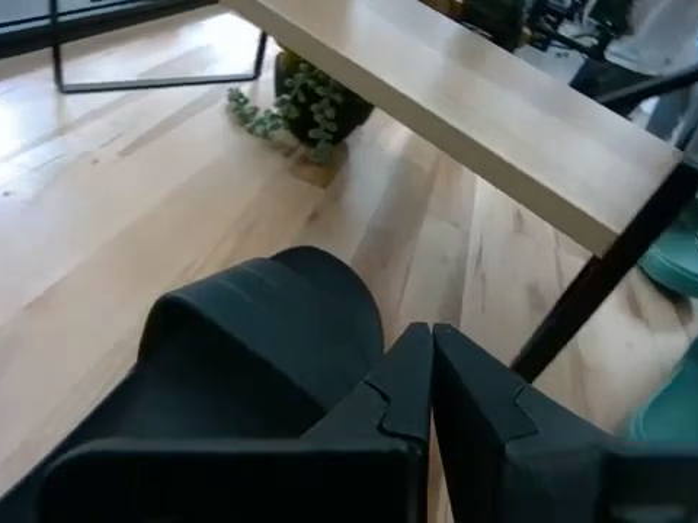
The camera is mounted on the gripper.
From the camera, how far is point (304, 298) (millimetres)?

233 millimetres

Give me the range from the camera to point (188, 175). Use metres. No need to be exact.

0.36 metres

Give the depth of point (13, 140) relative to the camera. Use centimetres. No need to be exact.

33 centimetres

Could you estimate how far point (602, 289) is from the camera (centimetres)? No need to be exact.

17 centimetres

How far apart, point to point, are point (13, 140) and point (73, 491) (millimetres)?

370 millimetres

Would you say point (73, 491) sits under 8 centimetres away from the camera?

yes

